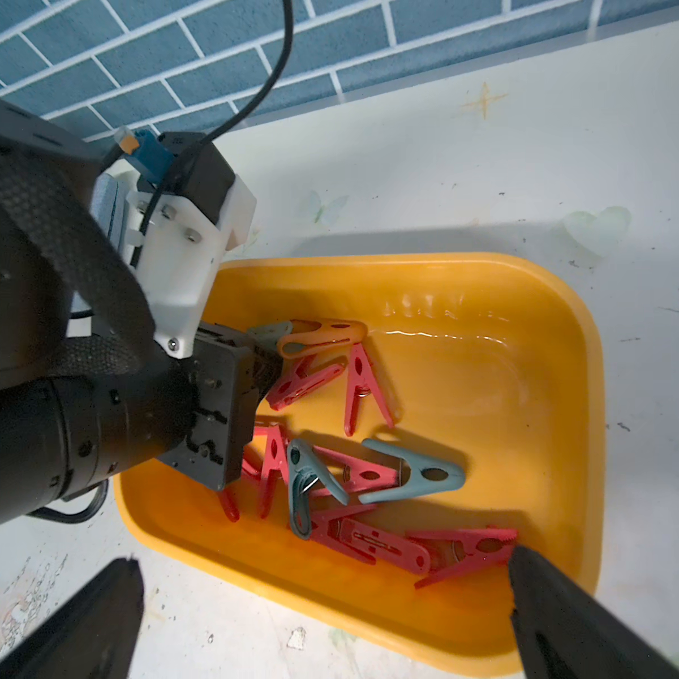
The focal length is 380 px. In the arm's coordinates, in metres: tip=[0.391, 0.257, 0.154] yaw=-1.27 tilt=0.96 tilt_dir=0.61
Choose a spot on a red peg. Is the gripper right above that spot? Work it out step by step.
Red peg: at (360, 536)
Spot straight below the gripper: (411, 555)
Error right in the image ≈ -0.029 m
Error up in the image ≈ 0.009 m
Image right, in the arm's axes = (cos(yaw), sin(yaw)) = (cos(-1.27), sin(-1.27)) = (0.296, -0.955)
Image up, in the arm's axes = (-sin(yaw), cos(yaw)) = (0.955, 0.296)
Move = error right × image right + error up × image up = -0.029 × (0.296, -0.955) + 0.009 × (0.955, 0.296) = (0.000, 0.030) m
New position = tip + move = (0.391, 0.257) + (0.000, 0.030) = (0.391, 0.287) m
Distance to move = √(0.000² + 0.030²) = 0.030 m
Lined up (within 0.02 m)? 0.030 ≥ 0.02, so no
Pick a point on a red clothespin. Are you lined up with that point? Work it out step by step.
Red clothespin: at (480, 559)
Spot straight below the gripper: (411, 555)
Error right in the image ≈ 0.034 m
Error up in the image ≈ -0.001 m
Image right, in the arm's axes = (cos(yaw), sin(yaw)) = (cos(-1.27), sin(-1.27)) = (0.296, -0.955)
Image up, in the arm's axes = (-sin(yaw), cos(yaw)) = (0.955, 0.296)
Move = error right × image right + error up × image up = 0.034 × (0.296, -0.955) + (-0.001) × (0.955, 0.296) = (0.009, -0.033) m
New position = tip + move = (0.391, 0.257) + (0.009, -0.033) = (0.400, 0.224) m
Distance to move = √(0.009² + (-0.033)²) = 0.034 m
Lined up (within 0.02 m)? 0.034 ≥ 0.02, so no
